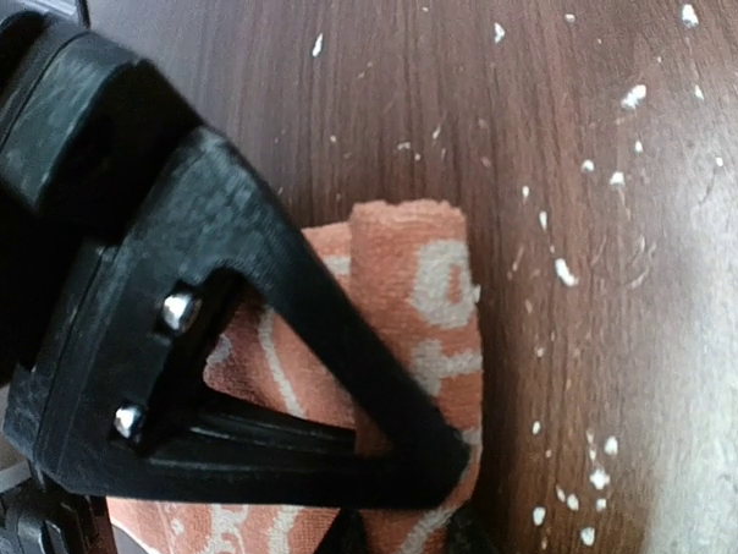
how much sideways and how much vertical for the gripper to target the towel at (397, 257)
Tell me briefly. -> Roughly 2 millimetres left and 63 millimetres up.
Forward gap along the tool axis between gripper tips and the towel at (397, 257)? Tell me briefly. -> 10 millimetres or so.
